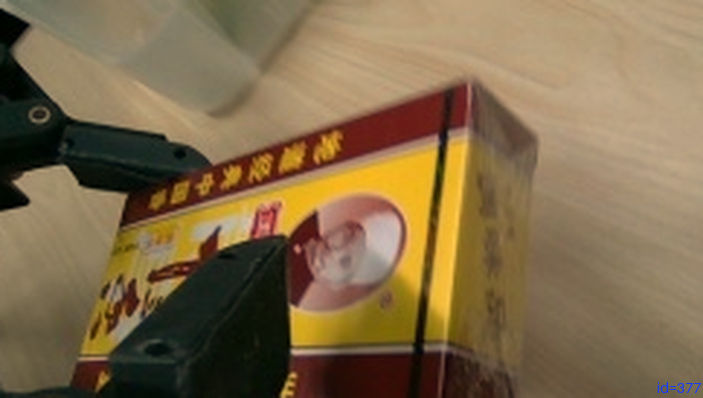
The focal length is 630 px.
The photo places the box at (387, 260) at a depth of 4.2 inches.
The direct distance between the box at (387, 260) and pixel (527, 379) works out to 2.7 inches.
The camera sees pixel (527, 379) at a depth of 6.1 inches.
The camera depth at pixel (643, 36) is 7.1 inches.
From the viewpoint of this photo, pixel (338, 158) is 5.0 inches away.
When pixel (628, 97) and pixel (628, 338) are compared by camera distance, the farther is pixel (628, 97).
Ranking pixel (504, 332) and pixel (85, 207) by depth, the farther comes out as pixel (85, 207).
